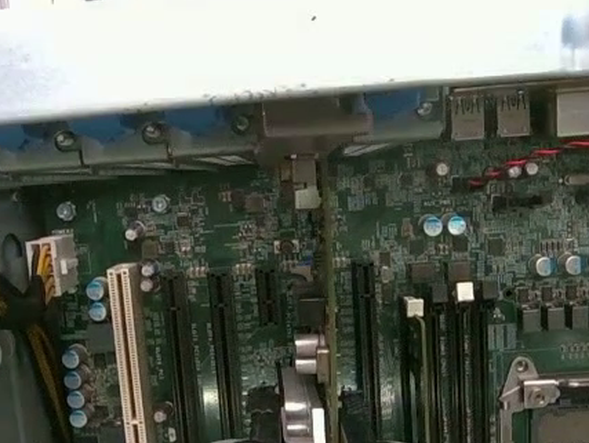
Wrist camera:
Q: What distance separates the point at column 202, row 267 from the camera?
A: 0.234 metres
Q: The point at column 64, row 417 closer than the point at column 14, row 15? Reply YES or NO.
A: NO
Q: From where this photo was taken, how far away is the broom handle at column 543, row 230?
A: broom handle not found
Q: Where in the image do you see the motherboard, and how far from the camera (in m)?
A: column 495, row 258, 0.234 metres
